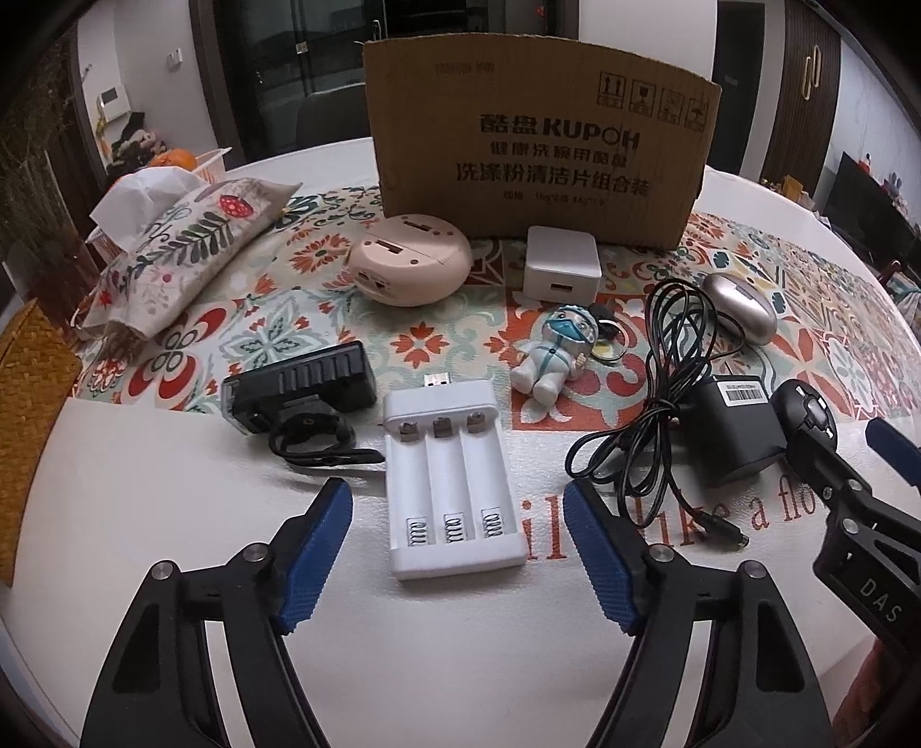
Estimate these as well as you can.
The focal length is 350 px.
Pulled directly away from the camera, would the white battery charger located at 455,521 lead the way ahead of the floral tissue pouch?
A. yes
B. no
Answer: B.
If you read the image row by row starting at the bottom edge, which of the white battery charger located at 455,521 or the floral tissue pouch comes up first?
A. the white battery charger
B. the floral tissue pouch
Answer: A.
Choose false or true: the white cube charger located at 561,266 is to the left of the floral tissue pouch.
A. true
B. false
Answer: B.
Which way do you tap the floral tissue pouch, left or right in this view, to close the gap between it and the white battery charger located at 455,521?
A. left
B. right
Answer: B.
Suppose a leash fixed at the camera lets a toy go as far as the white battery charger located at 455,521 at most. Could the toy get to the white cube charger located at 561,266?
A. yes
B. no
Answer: B.
